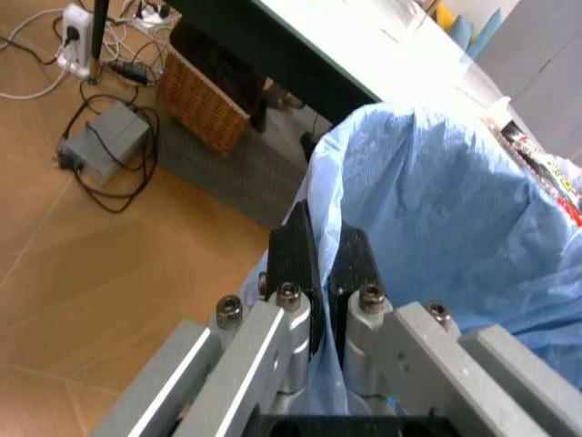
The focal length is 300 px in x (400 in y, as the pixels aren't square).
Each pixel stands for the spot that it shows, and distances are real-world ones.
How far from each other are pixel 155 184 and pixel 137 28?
67.8 centimetres

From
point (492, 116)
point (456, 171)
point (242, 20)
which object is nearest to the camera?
point (456, 171)

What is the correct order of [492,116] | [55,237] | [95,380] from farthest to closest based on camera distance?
[55,237]
[95,380]
[492,116]

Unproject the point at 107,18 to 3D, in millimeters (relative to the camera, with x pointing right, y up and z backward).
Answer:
(-776, 643, -1249)

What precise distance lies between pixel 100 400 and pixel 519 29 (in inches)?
83.91

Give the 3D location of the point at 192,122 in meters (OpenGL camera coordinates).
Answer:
(-0.336, 0.251, -1.021)

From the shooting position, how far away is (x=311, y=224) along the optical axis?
0.107m

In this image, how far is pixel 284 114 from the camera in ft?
4.860

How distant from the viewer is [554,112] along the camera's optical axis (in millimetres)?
1269

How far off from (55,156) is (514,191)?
1.091m

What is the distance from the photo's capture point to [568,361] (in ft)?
0.591

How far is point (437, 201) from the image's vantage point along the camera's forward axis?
202 millimetres

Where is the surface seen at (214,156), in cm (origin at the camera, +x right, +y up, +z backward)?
(-27.1, 17.1, -107.0)

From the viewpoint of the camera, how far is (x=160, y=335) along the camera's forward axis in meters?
0.788

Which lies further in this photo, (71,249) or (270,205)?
(270,205)

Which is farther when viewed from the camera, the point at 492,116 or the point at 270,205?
the point at 270,205

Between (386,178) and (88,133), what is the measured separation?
39.87 inches

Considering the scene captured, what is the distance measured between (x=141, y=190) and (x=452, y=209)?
0.974 metres

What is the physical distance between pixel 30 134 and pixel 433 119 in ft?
3.611

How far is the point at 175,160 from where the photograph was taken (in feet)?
3.428

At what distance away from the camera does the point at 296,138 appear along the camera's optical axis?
1.423 metres

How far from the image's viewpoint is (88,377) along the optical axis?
0.669 metres

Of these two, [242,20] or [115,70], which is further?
[115,70]
